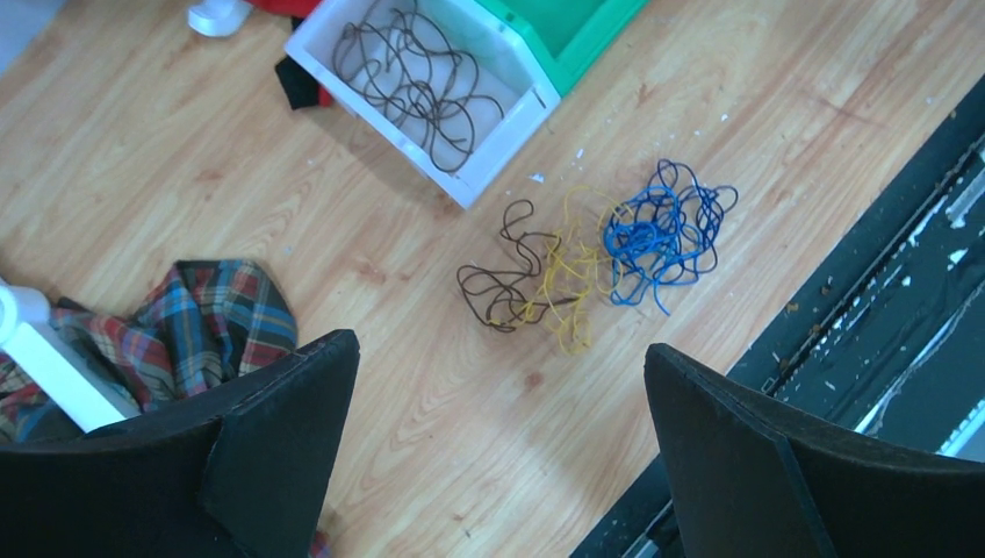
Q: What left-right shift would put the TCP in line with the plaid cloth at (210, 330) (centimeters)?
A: 25 to the left
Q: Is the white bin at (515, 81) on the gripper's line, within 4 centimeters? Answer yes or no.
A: no
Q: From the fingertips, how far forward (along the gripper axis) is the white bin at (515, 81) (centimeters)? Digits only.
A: 32
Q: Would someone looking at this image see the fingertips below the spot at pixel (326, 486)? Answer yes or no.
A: no
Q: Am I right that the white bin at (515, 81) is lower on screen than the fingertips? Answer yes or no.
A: no
